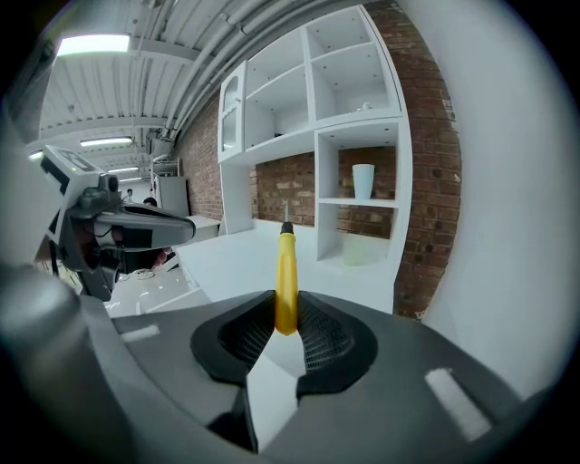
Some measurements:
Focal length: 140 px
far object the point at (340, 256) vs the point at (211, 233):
point at (211, 233)
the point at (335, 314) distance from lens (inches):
2.7
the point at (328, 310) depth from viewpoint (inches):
3.0
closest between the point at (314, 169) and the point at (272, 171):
point at (314, 169)
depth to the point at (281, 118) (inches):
29.4
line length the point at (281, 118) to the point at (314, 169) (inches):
15.9
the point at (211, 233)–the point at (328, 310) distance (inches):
64.3
